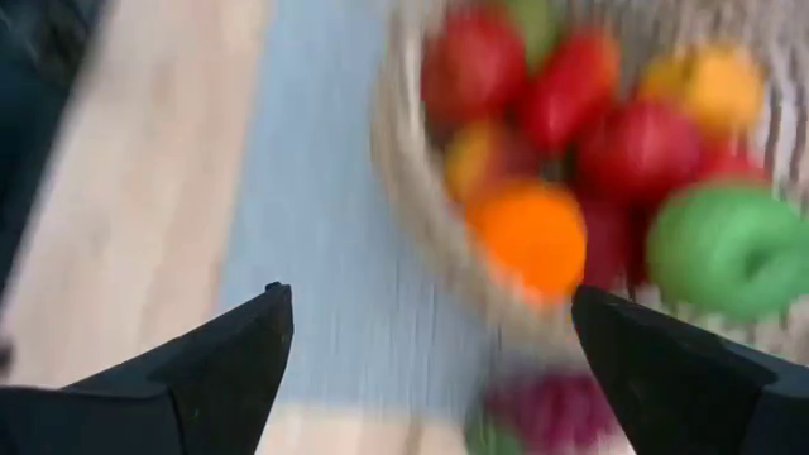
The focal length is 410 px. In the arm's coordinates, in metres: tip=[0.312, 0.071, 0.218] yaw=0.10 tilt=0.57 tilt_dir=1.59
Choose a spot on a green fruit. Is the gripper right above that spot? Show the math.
Green fruit: at (728, 234)
Going straight down, the gripper lands at: (402, 311)
Offset right in the image: about 0.170 m
Offset up in the image: about 0.038 m
Image right, in the arm's axes = (cos(yaw), sin(yaw)) = (cos(0.10), sin(0.10)) = (0.995, 0.100)
Image up, in the arm's axes = (-sin(yaw), cos(yaw)) = (-0.100, 0.995)
Move = offset right * image right + offset up * image up = 0.170 * (0.995, 0.100) + 0.038 * (-0.100, 0.995) = (0.165, 0.055) m
Goal = tip + move = (0.312, 0.071) + (0.165, 0.055) = (0.477, 0.126) m
Distance to move = sqrt(0.165^2 + 0.055^2) = 0.174 m
Lined up (within 0.02 m)? 0.174 >= 0.02, so no
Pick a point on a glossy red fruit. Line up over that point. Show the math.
Glossy red fruit: at (638, 157)
Going straight down, the gripper lands at: (402, 311)
Offset right in the image: about 0.152 m
Offset up in the image: about 0.098 m
Image right, in the arm's axes = (cos(yaw), sin(yaw)) = (cos(0.10), sin(0.10)) = (0.995, 0.100)
Image up, in the arm's axes = (-sin(yaw), cos(yaw)) = (-0.100, 0.995)
Move = offset right * image right + offset up * image up = 0.152 * (0.995, 0.100) + 0.098 * (-0.100, 0.995) = (0.141, 0.113) m
Goal = tip + move = (0.312, 0.071) + (0.141, 0.113) = (0.453, 0.184) m
Distance to move = sqrt(0.141^2 + 0.113^2) = 0.181 m
Lined up already (within 0.02 m)? 0.181 >= 0.02, so no
